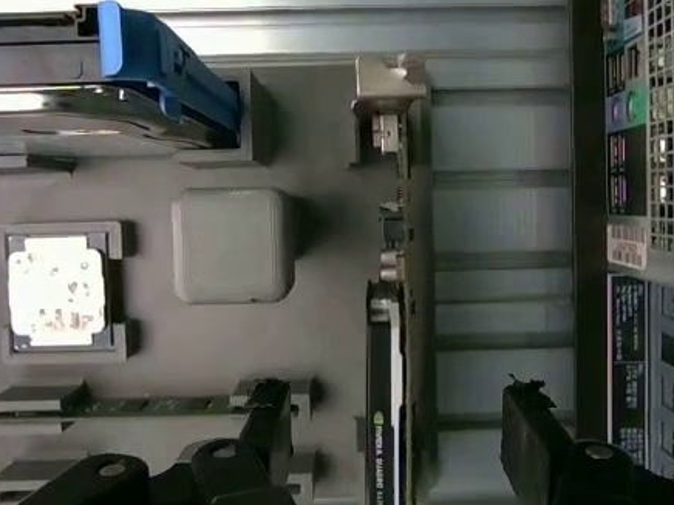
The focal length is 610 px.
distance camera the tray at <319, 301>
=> I'd estimate 29.7cm.
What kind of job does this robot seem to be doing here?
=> It seems to be handling or sorting computer parts.
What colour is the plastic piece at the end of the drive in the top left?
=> The plastic piece is blue.
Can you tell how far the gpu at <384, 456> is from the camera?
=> 22.5cm, roughly.
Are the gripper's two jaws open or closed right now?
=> Open
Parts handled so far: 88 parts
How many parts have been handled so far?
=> So far, 88 parts have been handled.
